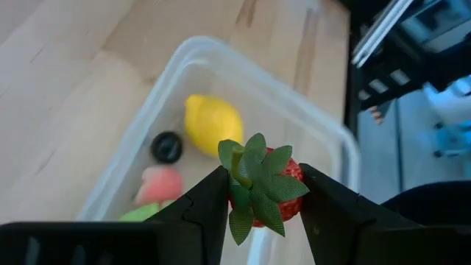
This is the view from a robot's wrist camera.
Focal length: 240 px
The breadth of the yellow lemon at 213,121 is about 4 cm.
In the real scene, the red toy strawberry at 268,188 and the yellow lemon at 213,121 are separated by 10 cm, point to point.
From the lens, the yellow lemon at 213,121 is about 17 cm away.
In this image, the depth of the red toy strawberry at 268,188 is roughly 9 cm.
